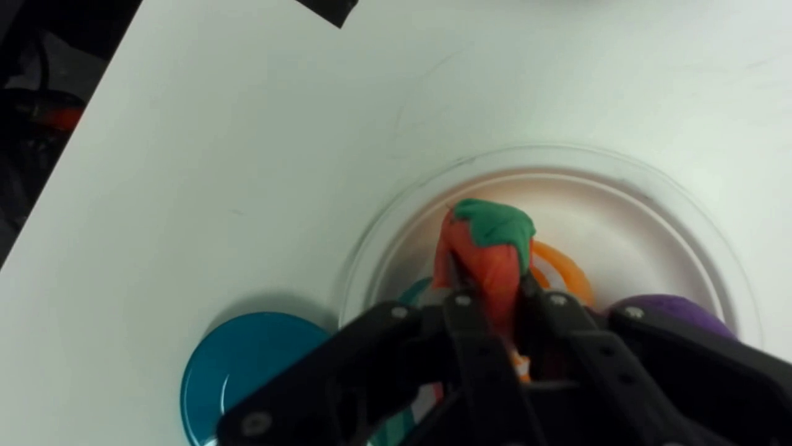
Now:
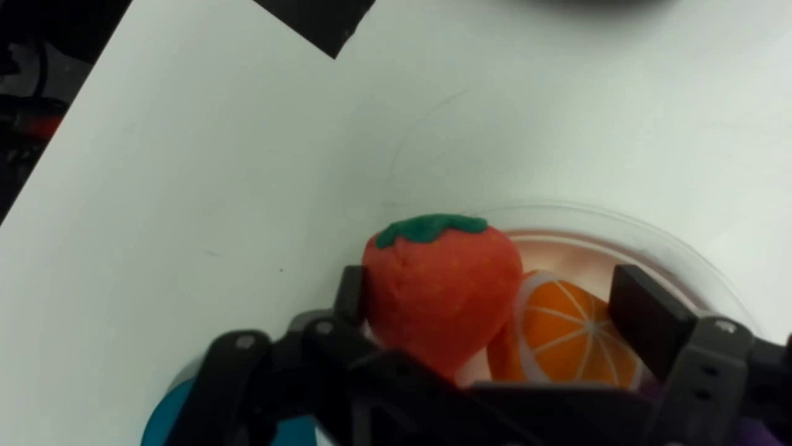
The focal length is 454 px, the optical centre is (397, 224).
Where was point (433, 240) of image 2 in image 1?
moved
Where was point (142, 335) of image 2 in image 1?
[178, 290]
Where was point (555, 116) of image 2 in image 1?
[542, 66]
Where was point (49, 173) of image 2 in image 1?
[83, 147]
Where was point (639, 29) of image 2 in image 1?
out of view
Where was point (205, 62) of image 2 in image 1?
[223, 37]
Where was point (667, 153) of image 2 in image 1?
[642, 94]
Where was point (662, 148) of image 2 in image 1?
[637, 89]
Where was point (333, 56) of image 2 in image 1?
[338, 25]
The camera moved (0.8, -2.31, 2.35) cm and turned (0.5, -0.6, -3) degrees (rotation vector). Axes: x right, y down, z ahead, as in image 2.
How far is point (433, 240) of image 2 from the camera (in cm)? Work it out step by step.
In image 1: it moved, so can't triangulate
Estimated depth ≈ 15.3 cm
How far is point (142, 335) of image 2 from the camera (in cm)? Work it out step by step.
In image 1: (178, 290)
Lens distortion: small
With the camera's turn undone = (178, 290) rotated by (-0.5, 0.6, 3) degrees = (180, 282)
Parallax in y = 282 - 335 = -53 px
Pixels from centre = 282 - 224 = 58 px
Depth = (focal length · move down - pixels from centre · move ahead) / parallax = (454 · (-2.31) - 58 · 2.35) / (-53) = (-1048.74 - 136.3) / (-53) = -1185.04 / (-53) = 22.4 cm
